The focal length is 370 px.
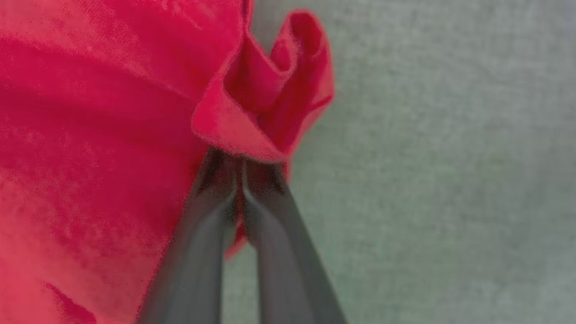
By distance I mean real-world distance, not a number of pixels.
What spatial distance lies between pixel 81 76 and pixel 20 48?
18 millimetres

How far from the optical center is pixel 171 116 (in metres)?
0.10

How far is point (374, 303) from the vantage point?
0.14 metres

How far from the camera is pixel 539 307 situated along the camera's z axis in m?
0.15

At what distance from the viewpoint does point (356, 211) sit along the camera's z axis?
0.12 m

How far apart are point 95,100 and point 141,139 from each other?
0.02 meters

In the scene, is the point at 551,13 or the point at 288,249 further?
the point at 551,13

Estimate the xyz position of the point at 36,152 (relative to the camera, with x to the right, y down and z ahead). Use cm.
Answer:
(-6.9, -0.2, 9.2)

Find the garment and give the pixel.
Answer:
(274, 90)

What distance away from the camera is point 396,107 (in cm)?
11.3

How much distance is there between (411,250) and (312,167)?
4.5 cm

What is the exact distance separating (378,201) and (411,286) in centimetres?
3.5

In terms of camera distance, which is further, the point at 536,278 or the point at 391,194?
the point at 536,278

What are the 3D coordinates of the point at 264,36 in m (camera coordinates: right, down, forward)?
(-0.006, -0.035, 0.100)

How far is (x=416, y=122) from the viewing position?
0.379ft

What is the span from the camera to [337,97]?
0.11 meters

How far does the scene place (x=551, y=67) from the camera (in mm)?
118

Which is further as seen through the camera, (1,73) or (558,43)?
(558,43)
